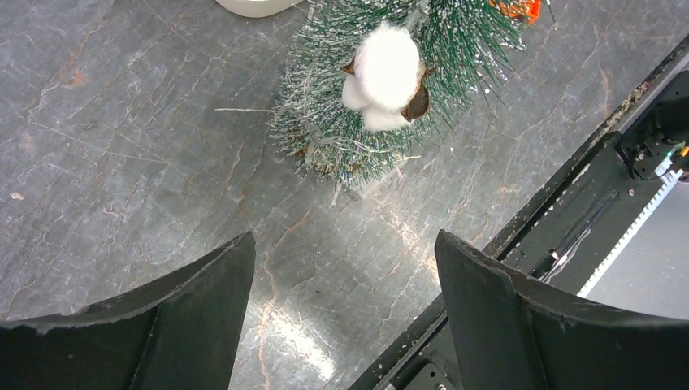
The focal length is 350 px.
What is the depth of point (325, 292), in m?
0.398
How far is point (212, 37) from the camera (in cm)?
38.5
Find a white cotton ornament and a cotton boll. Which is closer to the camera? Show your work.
White cotton ornament: at (386, 60), depth ≈ 14.2 cm
Cotton boll: at (353, 101), depth ≈ 16.9 cm
Compare the depths: 14.2 < 16.9
Closer: white cotton ornament
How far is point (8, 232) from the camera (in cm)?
32.8
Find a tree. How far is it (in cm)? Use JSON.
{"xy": [462, 32], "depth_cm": 16.9}
